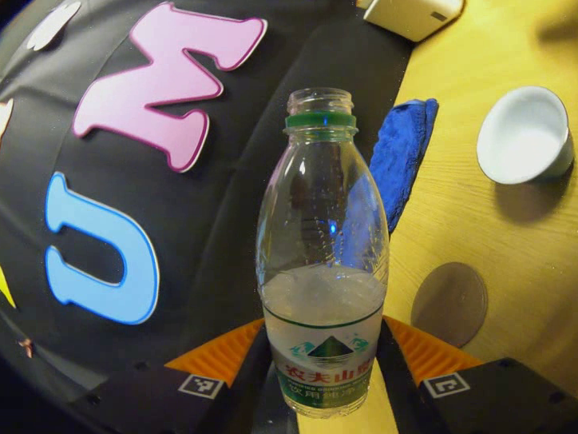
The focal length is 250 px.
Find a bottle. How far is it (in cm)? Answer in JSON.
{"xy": [322, 227], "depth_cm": 9.2}
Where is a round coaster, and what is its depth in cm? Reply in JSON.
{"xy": [435, 320], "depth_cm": 22.3}
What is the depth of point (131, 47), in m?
0.297
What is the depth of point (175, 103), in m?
0.350
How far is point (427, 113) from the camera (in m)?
0.353
